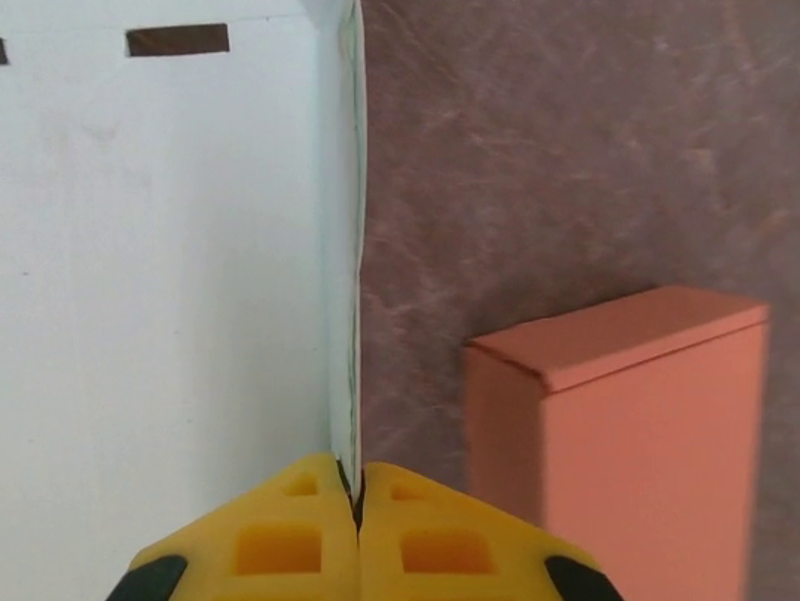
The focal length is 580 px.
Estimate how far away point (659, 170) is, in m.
0.23
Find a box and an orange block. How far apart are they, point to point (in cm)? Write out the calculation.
Box: at (104, 293), depth ≈ 14.3 cm
Orange block: at (625, 441), depth ≈ 18.6 cm
Gap in the image plane ≈ 15.6 cm
Depth gap = 18.6 - 14.3 = 4.3 cm
Straight-line distance = √(gap in the image plane² + depth gap²) = √(15.6² + 4.3²) = 16.2 cm
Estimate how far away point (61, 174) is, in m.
0.14
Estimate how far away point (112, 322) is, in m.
0.14
